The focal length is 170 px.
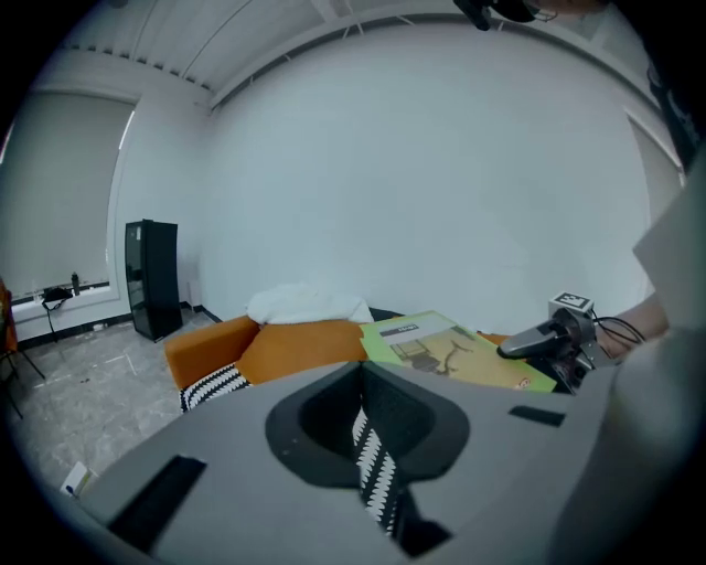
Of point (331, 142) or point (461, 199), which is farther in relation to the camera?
point (331, 142)

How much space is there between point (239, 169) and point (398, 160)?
1271 mm

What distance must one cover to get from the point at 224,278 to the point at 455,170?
6.009 feet

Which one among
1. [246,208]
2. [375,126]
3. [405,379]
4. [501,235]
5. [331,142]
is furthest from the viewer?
[246,208]

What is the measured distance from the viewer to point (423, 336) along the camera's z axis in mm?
233

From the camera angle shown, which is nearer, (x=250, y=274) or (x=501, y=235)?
(x=501, y=235)

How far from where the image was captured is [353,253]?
0.782 m

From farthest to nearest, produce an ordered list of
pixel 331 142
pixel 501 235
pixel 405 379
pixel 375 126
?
pixel 331 142 > pixel 375 126 > pixel 501 235 > pixel 405 379

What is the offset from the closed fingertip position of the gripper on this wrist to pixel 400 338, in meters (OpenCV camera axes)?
(0.059, 0.030, 0.122)

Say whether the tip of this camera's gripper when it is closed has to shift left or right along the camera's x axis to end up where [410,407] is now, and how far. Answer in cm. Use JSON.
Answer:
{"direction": "right", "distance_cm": 1.7}

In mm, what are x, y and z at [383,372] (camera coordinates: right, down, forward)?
(16, 54, 90)

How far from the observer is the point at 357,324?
0.626m

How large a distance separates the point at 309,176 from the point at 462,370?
1.023 meters

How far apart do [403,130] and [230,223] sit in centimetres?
141.0

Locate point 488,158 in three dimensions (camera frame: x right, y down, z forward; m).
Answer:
(0.555, -0.516, 0.491)

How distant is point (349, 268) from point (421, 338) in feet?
1.995

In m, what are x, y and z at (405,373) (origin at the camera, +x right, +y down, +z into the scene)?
(0.029, 0.053, 0.087)

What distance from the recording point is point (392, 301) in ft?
2.433

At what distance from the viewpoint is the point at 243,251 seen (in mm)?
1125

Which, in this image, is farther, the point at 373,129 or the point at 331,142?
the point at 331,142

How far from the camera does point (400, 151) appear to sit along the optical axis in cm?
62.6

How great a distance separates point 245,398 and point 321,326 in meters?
0.578

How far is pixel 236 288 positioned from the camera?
1.232 m

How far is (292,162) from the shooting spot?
0.847 metres

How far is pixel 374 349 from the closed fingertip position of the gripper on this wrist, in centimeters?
11.4

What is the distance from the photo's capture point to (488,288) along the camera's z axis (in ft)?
1.905

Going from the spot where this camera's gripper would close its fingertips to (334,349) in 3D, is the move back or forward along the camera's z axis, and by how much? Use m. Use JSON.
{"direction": "forward", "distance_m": 0.446}
